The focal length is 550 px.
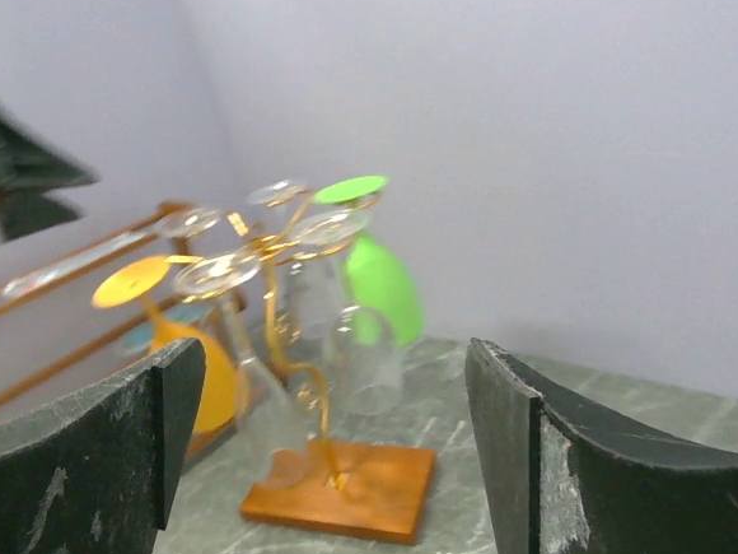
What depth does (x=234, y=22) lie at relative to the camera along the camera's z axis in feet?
2.867

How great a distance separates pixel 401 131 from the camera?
0.778 m

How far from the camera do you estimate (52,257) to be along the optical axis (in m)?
0.801

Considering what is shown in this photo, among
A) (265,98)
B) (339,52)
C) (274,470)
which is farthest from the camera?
(265,98)

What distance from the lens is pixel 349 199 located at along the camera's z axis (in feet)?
1.691

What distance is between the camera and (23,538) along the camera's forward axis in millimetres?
67

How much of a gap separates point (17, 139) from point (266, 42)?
47.5 centimetres

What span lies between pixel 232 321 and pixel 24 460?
14.68 inches

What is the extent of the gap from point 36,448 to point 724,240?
2.178 feet

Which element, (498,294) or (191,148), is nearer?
(498,294)

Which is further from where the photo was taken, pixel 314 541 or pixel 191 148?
pixel 191 148

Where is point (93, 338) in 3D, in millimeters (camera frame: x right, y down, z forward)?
(-421, 93, 828)

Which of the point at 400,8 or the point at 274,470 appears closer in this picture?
the point at 274,470

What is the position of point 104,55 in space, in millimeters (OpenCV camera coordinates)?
(-402, -337, 828)

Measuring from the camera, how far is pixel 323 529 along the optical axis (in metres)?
0.602

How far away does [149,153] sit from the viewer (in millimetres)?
901

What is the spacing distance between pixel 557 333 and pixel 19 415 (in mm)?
752

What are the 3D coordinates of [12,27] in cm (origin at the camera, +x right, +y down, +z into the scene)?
(-48.4, -33.8, 73.2)

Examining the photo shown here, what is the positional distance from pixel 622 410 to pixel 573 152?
1.035ft

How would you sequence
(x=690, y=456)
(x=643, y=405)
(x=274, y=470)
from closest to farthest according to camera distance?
(x=690, y=456)
(x=274, y=470)
(x=643, y=405)

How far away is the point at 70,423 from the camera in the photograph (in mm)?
85

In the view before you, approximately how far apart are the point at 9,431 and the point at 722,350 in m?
0.726

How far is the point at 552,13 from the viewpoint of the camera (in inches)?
23.05
